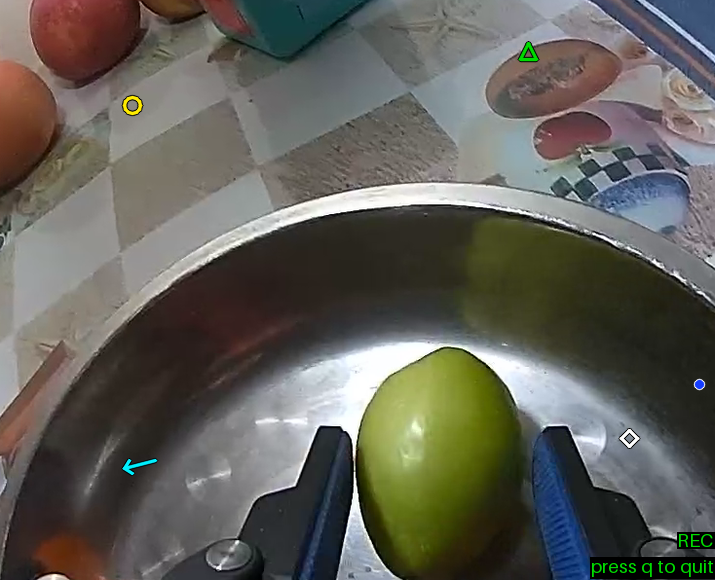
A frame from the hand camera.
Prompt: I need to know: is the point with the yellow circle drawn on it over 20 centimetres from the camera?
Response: Yes

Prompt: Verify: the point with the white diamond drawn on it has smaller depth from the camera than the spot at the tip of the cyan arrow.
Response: Yes

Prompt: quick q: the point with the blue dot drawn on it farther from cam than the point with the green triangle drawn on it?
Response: No

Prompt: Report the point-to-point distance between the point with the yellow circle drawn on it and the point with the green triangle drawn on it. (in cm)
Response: roughly 20.4 centimetres

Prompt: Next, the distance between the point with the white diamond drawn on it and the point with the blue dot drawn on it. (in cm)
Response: Best guess: 2.4 centimetres.

